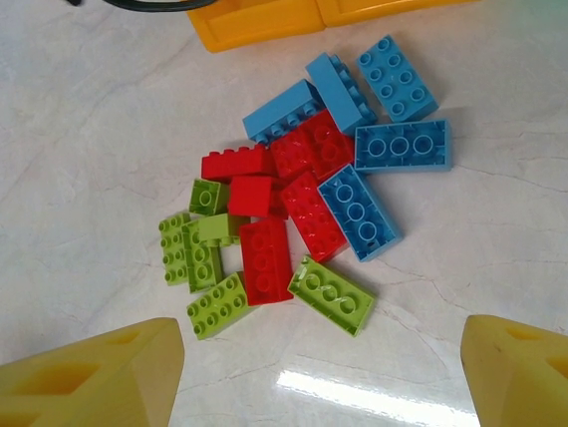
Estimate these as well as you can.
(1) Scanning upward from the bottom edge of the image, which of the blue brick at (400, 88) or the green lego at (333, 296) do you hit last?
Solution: the blue brick
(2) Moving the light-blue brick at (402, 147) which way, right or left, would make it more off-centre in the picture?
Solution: right
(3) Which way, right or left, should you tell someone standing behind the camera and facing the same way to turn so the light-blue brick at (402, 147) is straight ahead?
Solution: right
